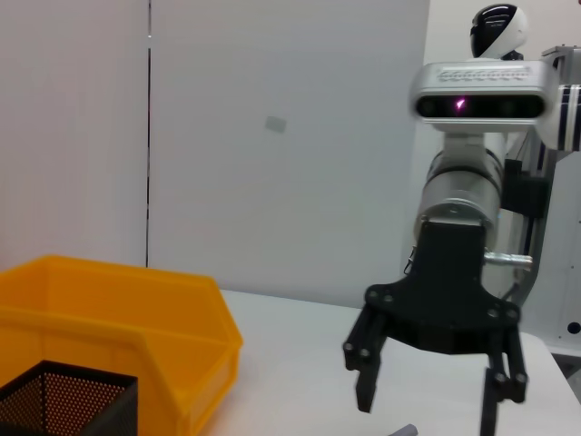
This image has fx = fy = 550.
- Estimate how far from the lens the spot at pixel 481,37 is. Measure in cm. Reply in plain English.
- The camera is separated from the spot at pixel 481,37 by 198.0 centimeters.
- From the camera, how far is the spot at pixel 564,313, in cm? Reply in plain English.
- The distance from the camera to the spot at pixel 564,313 is 192.1 centimeters.
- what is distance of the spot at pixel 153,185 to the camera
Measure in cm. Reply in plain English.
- The distance between the lens and the spot at pixel 153,185 is 87.5 centimeters.
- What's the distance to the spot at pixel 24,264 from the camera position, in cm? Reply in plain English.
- Measured from the camera, the spot at pixel 24,264 is 53.8 centimeters away.
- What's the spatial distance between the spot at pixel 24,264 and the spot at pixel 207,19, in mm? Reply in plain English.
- In the real scene, the spot at pixel 24,264 and the spot at pixel 207,19 are separated by 456 millimeters, point to point.
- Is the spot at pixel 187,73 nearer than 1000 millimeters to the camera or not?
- yep
